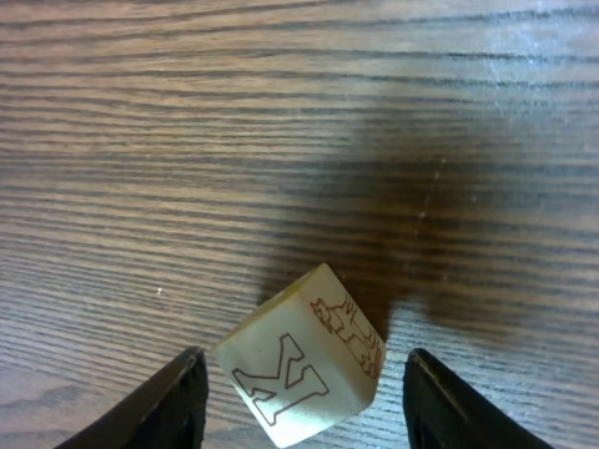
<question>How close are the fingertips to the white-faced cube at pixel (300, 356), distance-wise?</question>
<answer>Something like 0.2 inches.</answer>
